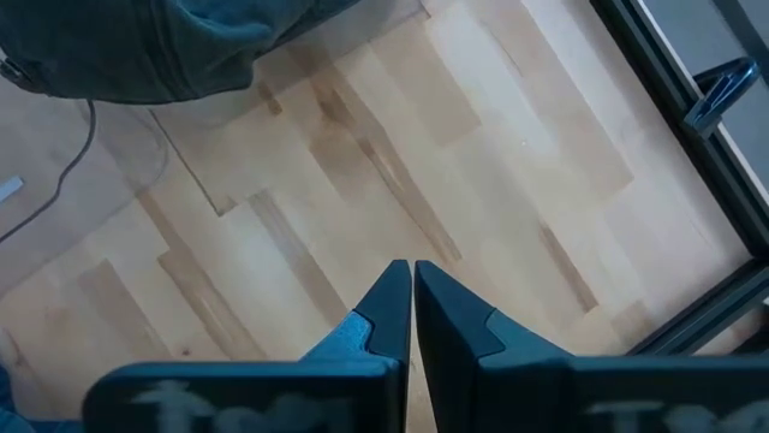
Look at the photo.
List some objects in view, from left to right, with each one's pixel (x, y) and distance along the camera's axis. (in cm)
clear plastic mat: [40, 136]; 29.5 cm
dark green cap: [113, 51]; 17.6 cm
black plastic handle: [721, 85]; 31.2 cm
black metal frame: [745, 289]; 31.5 cm

